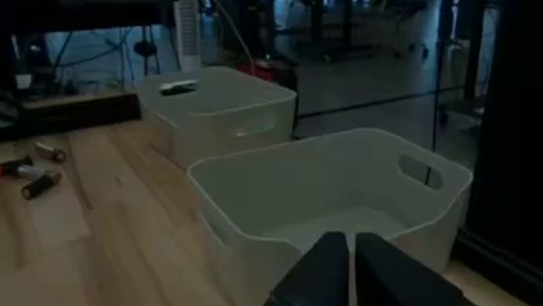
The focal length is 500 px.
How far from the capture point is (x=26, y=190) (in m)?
0.53

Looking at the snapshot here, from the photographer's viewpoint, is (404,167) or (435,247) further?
(404,167)

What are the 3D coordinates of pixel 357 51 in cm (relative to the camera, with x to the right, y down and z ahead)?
(81.4, -95.4, 464.5)

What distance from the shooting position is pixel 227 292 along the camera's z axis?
14.22 inches

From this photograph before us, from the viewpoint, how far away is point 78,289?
0.38 m

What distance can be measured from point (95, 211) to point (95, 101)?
335 mm

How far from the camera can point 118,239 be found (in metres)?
0.45

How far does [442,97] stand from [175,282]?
3242mm

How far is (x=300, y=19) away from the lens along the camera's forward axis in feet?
15.37

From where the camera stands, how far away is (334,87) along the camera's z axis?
3727 millimetres

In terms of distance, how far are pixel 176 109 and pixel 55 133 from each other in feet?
0.57

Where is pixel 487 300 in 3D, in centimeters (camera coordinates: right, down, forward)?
(15.9, 10.9, 35.0)

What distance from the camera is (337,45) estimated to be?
455.8 cm

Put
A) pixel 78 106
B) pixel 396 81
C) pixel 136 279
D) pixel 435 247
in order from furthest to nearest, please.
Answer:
pixel 396 81
pixel 78 106
pixel 136 279
pixel 435 247

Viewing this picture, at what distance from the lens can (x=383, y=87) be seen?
369.0 centimetres

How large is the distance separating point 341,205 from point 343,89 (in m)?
3.27

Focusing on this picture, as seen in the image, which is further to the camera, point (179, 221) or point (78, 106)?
point (78, 106)

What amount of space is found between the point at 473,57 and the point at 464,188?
119.67 inches

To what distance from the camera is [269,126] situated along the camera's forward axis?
1.851 feet

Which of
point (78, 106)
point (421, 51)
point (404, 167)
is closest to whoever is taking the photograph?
point (404, 167)

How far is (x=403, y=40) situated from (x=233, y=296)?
4517 millimetres

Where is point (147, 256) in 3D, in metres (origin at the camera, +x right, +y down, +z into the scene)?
(-0.103, 0.087, 0.418)

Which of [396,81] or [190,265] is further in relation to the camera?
[396,81]
